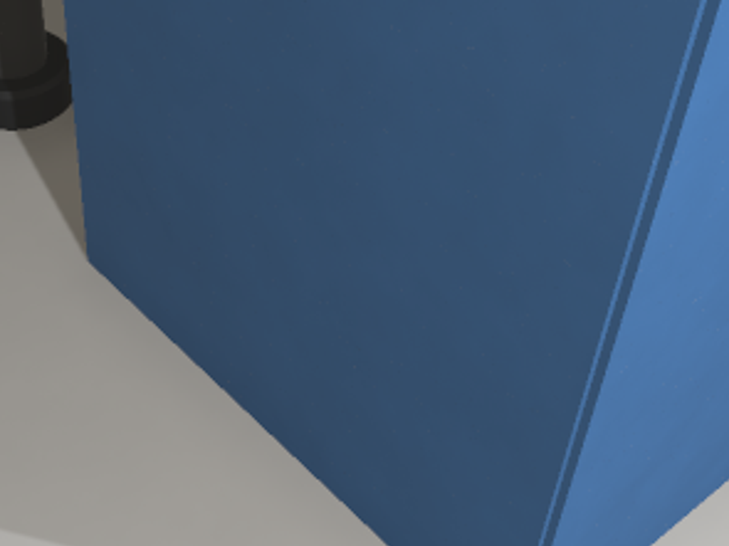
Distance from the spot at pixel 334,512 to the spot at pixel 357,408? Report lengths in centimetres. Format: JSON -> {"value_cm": 9}
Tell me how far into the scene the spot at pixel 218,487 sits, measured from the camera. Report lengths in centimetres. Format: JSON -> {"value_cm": 77}
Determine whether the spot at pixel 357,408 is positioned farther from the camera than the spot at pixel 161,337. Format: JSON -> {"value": false}
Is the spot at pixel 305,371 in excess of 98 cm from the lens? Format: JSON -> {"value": false}
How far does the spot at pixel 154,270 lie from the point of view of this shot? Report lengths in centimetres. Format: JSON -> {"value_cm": 82}
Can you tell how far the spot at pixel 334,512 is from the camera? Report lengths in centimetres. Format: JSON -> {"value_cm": 77}
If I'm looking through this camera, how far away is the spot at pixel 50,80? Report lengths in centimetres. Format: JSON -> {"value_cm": 96}
